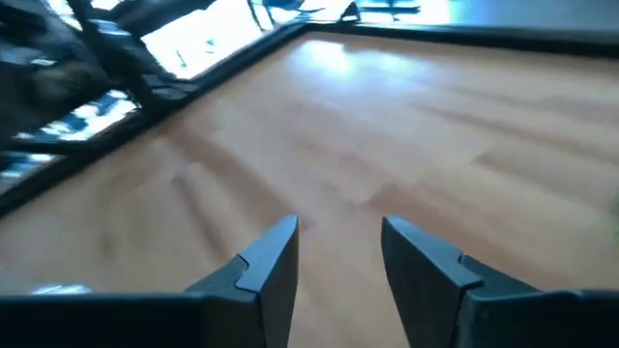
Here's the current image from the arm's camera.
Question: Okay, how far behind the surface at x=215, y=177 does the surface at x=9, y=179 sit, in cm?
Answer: 15.2 cm

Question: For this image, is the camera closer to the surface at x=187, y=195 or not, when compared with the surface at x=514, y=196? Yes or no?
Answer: No

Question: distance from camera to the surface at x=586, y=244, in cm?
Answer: 20.1 cm

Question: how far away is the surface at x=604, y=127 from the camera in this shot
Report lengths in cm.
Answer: 26.3 cm

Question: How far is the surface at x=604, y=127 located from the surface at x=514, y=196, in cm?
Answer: 10.8 cm

